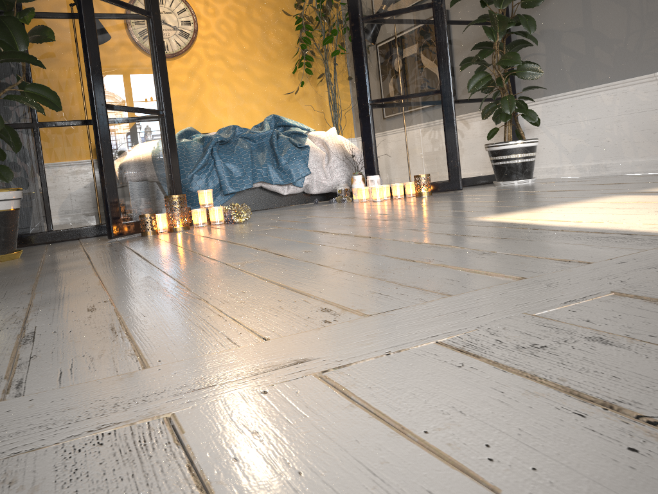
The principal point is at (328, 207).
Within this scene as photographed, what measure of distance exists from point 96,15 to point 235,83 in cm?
344

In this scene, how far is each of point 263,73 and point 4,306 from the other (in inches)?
212

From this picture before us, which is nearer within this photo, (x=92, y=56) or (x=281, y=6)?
(x=92, y=56)

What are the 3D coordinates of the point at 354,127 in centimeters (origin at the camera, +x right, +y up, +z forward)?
(31, 98, 685)

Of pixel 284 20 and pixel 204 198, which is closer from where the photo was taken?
pixel 204 198

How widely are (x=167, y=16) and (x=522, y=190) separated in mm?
4271

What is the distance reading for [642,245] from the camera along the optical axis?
1166 millimetres

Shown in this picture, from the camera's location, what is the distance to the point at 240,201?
159 inches

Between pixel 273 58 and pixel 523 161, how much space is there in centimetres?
352

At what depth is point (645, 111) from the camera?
3.50 m

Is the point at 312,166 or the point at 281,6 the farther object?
the point at 281,6

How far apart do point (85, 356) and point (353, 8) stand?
11.3ft

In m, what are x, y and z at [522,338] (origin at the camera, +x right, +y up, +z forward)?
(0.23, -0.15, 0.66)

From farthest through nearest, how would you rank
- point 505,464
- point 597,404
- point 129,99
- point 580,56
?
point 580,56 > point 129,99 > point 597,404 > point 505,464

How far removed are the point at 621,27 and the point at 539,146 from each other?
3.32ft

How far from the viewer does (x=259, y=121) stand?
6.34m

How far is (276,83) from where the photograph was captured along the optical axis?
6.42 m

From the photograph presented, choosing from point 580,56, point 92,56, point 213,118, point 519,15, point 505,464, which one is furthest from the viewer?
point 213,118

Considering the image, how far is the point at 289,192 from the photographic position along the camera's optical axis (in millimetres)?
4079

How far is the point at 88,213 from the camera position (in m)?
3.15

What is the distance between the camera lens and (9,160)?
2982mm

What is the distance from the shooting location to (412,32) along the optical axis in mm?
3713

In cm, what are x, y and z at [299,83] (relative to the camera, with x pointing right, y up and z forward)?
(-34, 143, 653)
